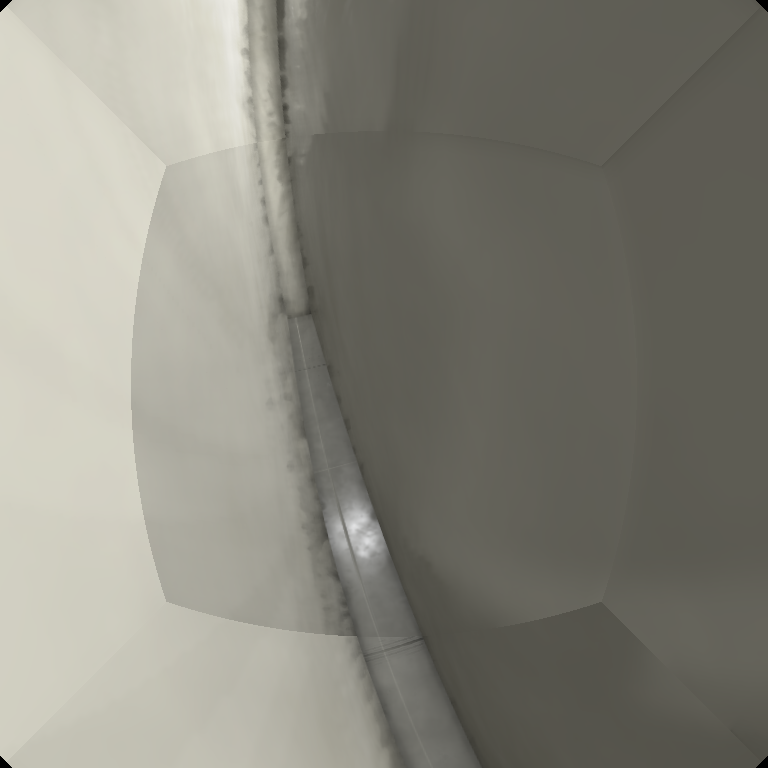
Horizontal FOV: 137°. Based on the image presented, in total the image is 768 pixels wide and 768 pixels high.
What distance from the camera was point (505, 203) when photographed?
95 millimetres

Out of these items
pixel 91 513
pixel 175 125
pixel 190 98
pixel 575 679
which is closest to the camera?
pixel 91 513

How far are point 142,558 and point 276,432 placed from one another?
0.405 meters

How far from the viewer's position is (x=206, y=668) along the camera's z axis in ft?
0.251

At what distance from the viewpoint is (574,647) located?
0.307ft

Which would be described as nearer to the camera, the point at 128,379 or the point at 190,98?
the point at 128,379

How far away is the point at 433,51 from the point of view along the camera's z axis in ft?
0.292

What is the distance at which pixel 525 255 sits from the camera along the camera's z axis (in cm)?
9.5

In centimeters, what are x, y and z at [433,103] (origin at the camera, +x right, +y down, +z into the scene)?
(2.3, -13.1, 10.9)

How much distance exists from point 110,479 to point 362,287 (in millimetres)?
313

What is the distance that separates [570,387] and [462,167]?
0.097 meters

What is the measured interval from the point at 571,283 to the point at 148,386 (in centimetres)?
16.6

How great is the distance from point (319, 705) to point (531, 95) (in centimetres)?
37.4

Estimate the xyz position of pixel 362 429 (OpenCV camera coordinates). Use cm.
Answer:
(-4.5, 9.5, 66.5)

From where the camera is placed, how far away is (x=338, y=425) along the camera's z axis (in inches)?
46.71

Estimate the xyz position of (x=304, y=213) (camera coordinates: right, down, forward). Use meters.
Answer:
(-0.256, -0.550, 0.918)

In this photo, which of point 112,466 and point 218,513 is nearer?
point 112,466

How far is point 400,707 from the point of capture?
462mm

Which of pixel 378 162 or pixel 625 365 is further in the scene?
pixel 378 162

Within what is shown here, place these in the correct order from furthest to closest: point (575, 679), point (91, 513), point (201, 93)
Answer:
point (201, 93)
point (575, 679)
point (91, 513)

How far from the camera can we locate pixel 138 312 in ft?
0.378

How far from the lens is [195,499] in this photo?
136mm

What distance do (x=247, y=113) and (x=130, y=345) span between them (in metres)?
1.217
